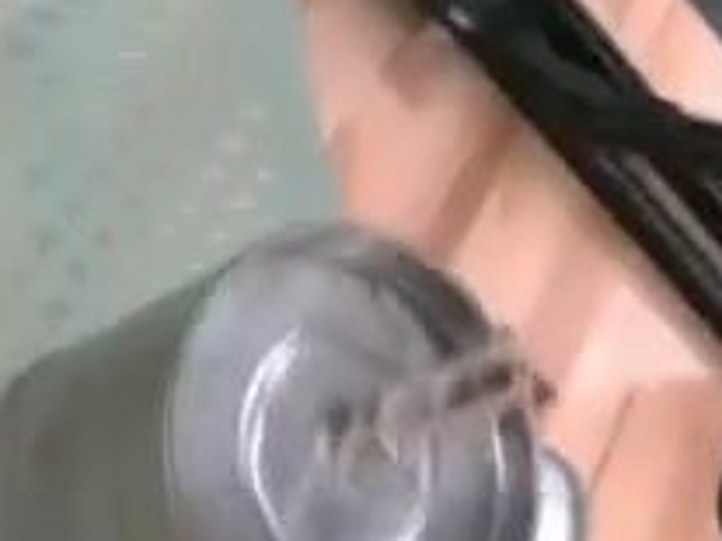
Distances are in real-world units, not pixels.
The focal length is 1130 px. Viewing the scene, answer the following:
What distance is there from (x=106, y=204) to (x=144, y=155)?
0.067 ft

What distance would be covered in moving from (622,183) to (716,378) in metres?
0.132

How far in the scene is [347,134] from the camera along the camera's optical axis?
53.7 cm

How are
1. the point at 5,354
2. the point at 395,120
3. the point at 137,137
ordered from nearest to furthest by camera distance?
the point at 5,354
the point at 137,137
the point at 395,120

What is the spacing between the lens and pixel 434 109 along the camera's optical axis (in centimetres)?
57.9

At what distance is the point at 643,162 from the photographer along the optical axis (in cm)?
64.3

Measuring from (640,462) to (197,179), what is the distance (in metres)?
0.372

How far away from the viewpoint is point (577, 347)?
23.71 inches

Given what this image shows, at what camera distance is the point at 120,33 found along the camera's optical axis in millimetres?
311

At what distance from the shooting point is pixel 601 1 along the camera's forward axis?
0.665m

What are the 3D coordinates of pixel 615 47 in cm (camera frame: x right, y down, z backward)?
(13.8, -12.3, -64.4)

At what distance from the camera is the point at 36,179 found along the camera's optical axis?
0.921 ft

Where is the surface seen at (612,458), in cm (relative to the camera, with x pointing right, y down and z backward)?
(12.7, 9.7, -59.5)

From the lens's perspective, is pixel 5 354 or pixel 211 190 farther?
pixel 211 190

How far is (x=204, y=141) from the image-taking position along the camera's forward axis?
1.047ft

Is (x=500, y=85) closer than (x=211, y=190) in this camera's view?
No

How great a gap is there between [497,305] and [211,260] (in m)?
0.285
